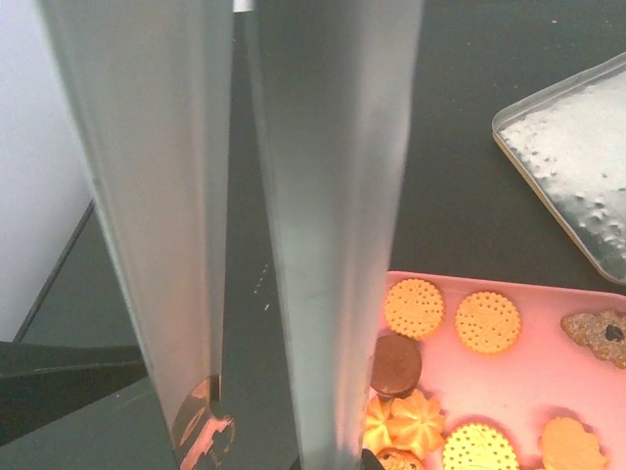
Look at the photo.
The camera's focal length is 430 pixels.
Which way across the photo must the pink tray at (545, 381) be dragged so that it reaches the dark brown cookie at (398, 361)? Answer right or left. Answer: left
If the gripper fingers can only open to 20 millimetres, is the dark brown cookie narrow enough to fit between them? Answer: nope
